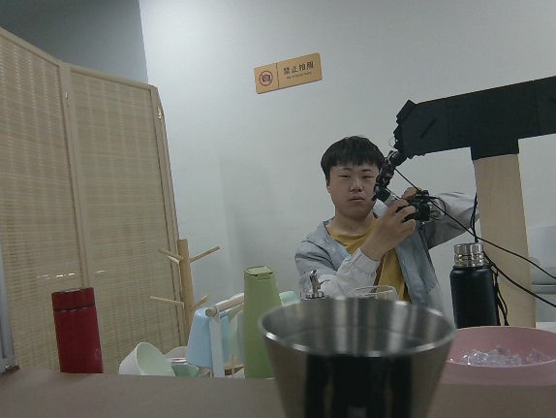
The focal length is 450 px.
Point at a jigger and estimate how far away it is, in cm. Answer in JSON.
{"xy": [347, 387], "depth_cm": 18.8}
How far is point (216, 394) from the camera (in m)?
0.530
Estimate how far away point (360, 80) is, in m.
2.432
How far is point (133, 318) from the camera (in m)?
1.728
